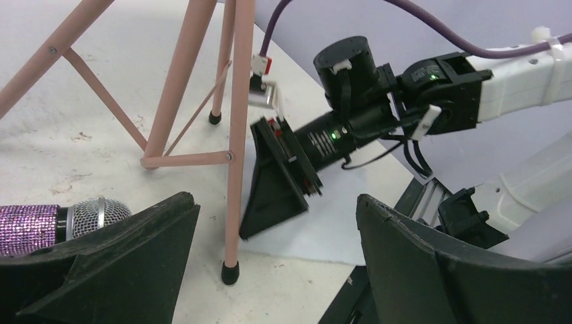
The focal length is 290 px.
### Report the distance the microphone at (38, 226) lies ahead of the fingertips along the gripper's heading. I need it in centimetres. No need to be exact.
3 cm

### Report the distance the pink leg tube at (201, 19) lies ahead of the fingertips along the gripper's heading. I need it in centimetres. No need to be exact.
15 cm

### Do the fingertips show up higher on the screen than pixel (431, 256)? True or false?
True

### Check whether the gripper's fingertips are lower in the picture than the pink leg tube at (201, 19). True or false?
True

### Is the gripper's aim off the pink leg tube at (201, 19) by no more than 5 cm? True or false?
False

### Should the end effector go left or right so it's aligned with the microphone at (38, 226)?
Left

